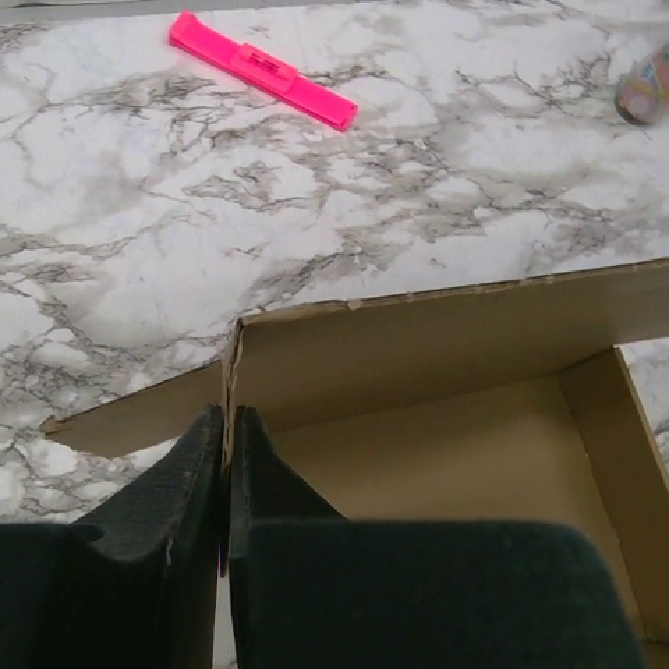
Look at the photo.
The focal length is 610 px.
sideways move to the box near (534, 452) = right 19 centimeters
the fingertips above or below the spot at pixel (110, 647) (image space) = above
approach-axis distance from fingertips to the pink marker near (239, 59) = 39 centimeters
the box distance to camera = 40 centimeters
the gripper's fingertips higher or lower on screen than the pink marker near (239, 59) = lower
